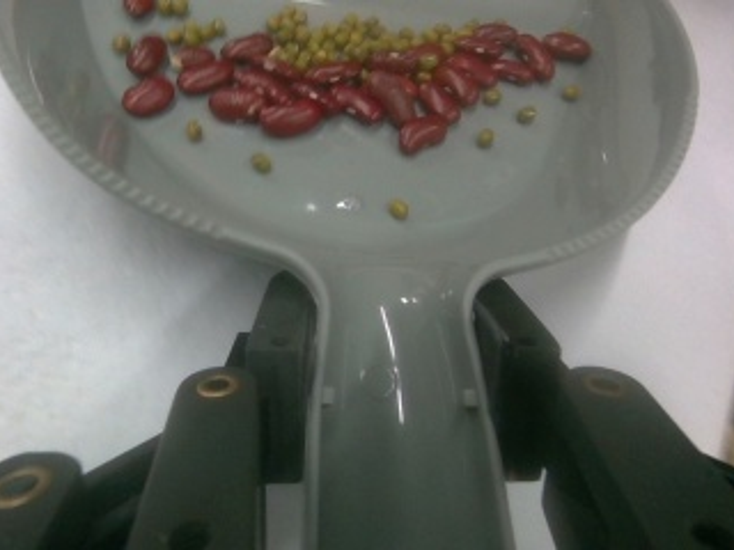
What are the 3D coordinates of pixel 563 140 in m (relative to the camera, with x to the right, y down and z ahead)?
(0.057, -0.039, 0.149)

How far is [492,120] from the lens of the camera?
15.1cm

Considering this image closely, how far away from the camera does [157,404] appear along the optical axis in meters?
0.101

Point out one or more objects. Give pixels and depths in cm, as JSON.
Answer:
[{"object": "beans", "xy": [342, 81], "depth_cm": 13.8}]

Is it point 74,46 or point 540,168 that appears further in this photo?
point 540,168

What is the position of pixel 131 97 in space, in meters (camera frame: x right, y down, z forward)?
(-0.057, -0.043, 0.116)

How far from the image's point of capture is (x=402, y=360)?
8.0cm

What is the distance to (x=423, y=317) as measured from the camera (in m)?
0.084

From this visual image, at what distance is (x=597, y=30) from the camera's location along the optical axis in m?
0.174

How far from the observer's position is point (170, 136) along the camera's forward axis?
117mm

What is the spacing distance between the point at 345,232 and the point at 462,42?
0.090m

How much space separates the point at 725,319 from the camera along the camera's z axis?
0.145 m

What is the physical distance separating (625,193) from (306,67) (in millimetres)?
88

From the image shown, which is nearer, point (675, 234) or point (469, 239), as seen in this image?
point (469, 239)

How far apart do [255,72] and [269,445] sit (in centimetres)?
10.0

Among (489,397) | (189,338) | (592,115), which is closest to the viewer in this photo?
(489,397)

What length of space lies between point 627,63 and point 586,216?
72 mm

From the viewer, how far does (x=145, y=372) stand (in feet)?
0.337
